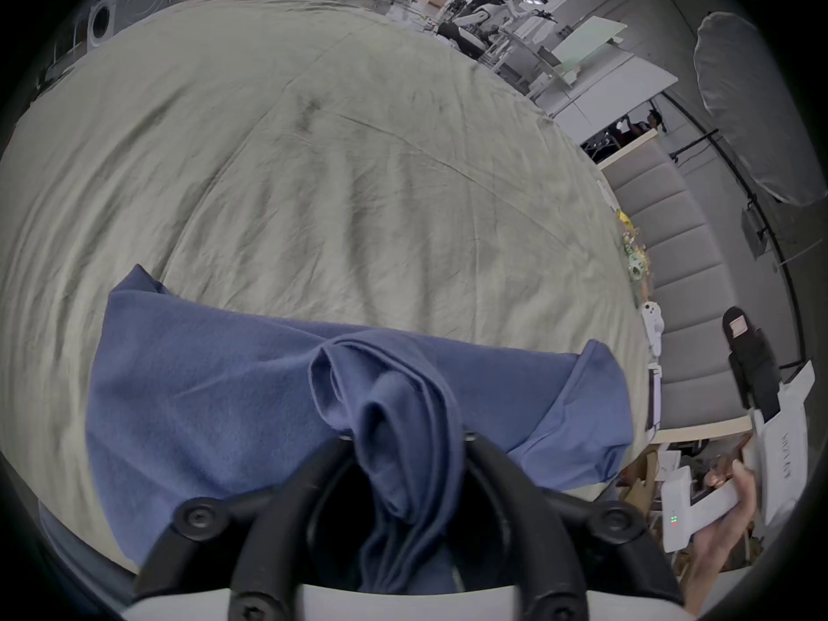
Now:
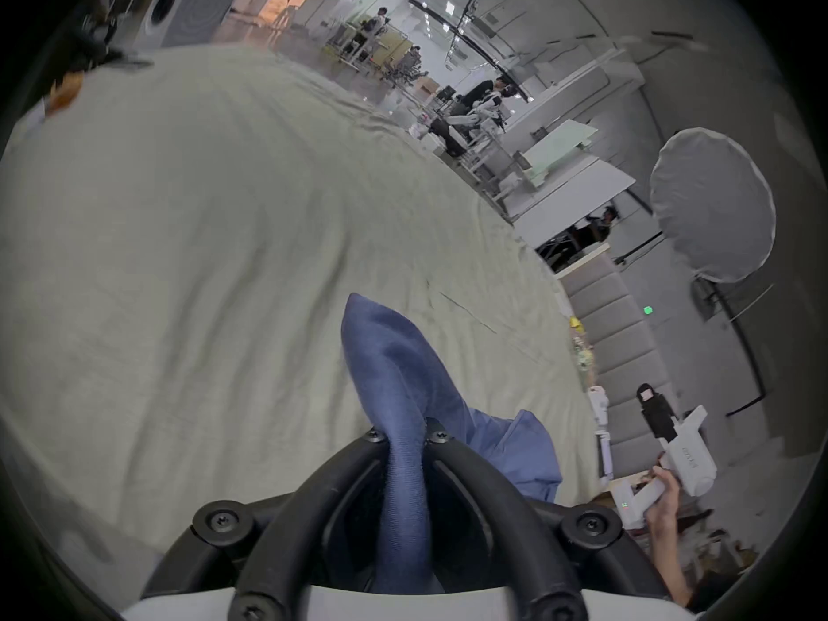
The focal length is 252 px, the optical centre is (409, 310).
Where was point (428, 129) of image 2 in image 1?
[435, 33]
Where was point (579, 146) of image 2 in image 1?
[610, 42]
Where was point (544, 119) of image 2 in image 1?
[568, 18]
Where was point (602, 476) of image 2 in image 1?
[650, 427]
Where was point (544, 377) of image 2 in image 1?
[582, 273]
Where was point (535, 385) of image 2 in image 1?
[566, 282]
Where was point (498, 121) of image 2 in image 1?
[514, 18]
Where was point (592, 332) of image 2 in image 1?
[644, 231]
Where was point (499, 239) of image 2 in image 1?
[508, 100]
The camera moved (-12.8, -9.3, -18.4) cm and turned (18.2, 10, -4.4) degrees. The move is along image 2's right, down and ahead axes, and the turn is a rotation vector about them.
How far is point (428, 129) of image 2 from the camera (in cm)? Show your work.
Match in image 1: (435, 33)
Lens distortion: too large to triangulate
Depth by eye ≈ 323.6 cm
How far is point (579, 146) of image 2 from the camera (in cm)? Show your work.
Match in image 1: (610, 42)
Lens distortion: too large to triangulate
Depth by eye ≈ 296.9 cm
